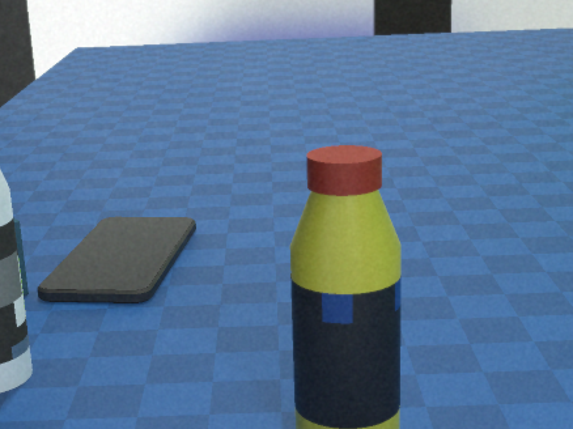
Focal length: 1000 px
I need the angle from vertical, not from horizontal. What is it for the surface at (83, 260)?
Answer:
90°
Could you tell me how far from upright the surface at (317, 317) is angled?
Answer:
0°
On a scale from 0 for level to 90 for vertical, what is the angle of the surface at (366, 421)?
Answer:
89°
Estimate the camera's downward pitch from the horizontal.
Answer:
17°
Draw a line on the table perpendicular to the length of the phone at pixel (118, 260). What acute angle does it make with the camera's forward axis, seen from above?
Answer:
83°
